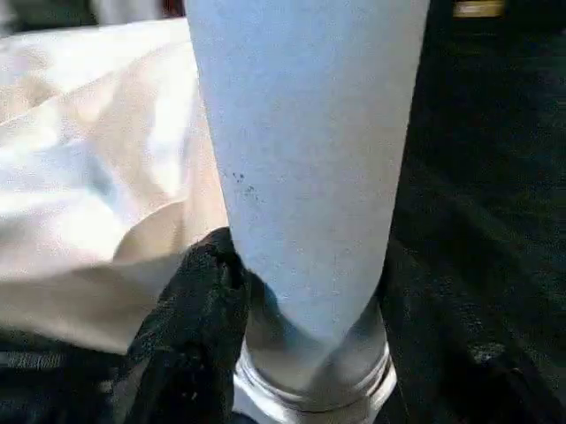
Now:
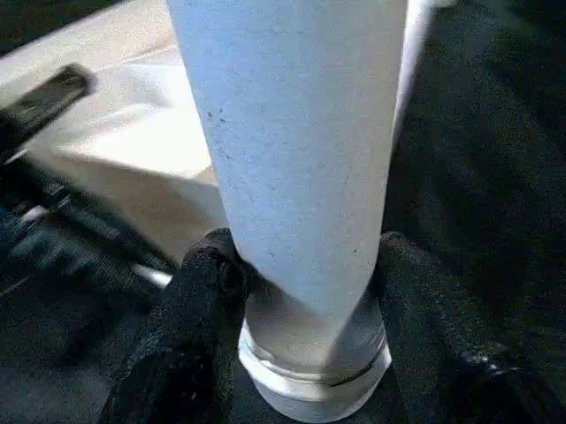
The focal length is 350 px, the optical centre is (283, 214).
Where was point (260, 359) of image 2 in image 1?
moved
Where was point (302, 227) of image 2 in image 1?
moved
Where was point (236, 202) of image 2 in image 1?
moved
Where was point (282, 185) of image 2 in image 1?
moved
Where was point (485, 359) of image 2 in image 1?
on the gripper
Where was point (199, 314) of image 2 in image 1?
on the gripper
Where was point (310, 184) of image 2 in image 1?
moved
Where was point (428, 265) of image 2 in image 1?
on the gripper
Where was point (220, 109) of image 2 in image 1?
moved
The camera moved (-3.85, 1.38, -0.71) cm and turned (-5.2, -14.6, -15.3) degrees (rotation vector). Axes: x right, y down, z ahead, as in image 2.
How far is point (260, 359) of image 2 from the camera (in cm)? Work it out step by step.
Match in image 1: it moved, so can't triangulate
Depth ≈ 11.1 cm
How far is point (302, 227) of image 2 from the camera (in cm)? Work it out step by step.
Match in image 1: it moved, so can't triangulate
Depth ≈ 7.2 cm
